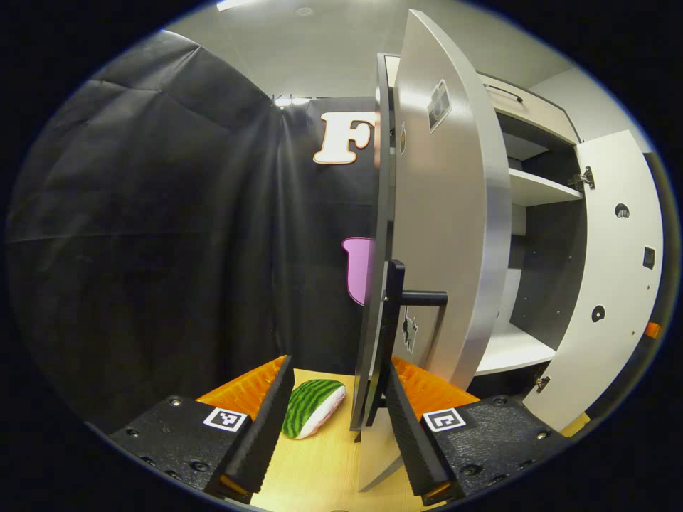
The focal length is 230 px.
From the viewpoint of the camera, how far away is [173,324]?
40.7 centimetres

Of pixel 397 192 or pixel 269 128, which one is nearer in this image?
pixel 397 192

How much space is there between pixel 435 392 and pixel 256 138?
2.972ft

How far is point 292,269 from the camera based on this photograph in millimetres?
873

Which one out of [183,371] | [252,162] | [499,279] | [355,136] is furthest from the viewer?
[355,136]

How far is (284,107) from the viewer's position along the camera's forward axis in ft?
2.69

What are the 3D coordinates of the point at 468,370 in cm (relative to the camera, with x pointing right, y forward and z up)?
(6.5, 9.0, -6.6)

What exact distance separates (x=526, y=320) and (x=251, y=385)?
2.402ft

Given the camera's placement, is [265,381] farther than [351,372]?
No

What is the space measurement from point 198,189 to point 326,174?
1.633 feet

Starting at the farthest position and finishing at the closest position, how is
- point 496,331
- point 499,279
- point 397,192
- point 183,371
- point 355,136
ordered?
1. point 355,136
2. point 496,331
3. point 183,371
4. point 397,192
5. point 499,279

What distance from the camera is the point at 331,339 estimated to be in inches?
35.06

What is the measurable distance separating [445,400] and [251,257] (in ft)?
2.50

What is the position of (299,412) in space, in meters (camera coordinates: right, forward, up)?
(-0.094, 0.397, -0.407)

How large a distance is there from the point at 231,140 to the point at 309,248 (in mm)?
530

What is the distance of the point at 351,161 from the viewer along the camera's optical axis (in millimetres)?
817

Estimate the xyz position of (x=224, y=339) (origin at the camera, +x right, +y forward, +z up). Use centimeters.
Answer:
(-36.8, 60.4, -29.8)

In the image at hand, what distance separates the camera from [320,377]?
0.73 m

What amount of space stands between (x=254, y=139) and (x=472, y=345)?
877mm

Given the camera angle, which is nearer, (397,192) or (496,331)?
(397,192)

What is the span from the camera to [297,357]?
91.1 cm

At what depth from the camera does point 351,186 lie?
82.7 cm

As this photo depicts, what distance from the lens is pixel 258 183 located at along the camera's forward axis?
2.476ft
